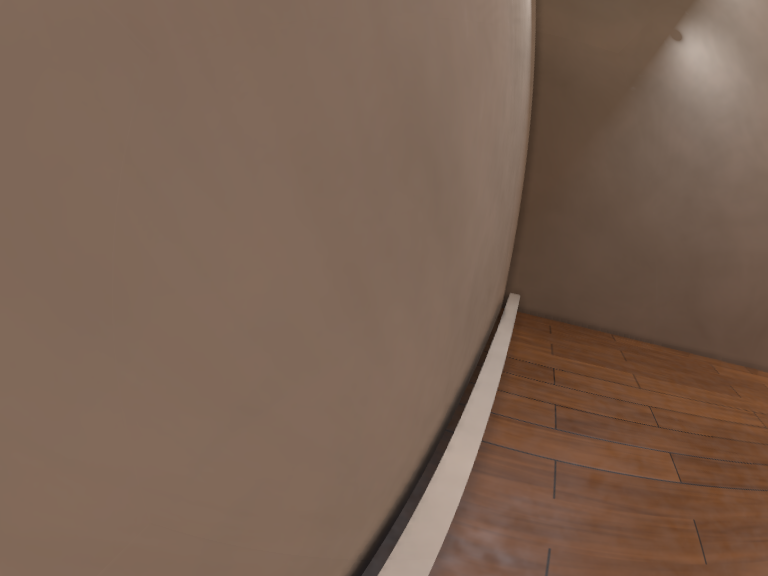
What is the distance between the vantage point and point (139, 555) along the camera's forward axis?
6.6 cm

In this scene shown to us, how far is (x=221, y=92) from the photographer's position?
0.07 meters

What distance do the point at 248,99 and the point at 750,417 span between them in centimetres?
154.4

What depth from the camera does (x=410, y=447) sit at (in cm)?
39.1

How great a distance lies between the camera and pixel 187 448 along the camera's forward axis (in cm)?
8.6

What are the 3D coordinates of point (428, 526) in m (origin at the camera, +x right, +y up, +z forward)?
(0.055, -0.297, 0.359)

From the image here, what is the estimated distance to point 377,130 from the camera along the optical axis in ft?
0.50

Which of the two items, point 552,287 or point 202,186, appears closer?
point 202,186

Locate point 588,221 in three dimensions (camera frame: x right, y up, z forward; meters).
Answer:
(0.937, 0.305, 1.379)

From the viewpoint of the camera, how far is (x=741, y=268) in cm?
104.5

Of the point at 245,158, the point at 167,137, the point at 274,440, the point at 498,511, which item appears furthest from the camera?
the point at 498,511

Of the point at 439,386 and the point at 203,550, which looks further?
the point at 439,386

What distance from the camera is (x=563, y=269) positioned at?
147.3 centimetres

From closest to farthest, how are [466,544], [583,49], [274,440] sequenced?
[274,440] → [466,544] → [583,49]

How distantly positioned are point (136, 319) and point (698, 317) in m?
1.96

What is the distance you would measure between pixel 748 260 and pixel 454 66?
6.228 feet

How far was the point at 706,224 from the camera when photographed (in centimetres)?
110.9

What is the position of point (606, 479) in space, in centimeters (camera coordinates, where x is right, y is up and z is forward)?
(45.6, -39.2, 53.2)

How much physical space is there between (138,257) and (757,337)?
2235 millimetres

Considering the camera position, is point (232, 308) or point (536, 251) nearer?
point (232, 308)

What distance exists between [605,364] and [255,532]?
1311 millimetres

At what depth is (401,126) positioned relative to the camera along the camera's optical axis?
174 millimetres

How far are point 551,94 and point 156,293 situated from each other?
175.5cm
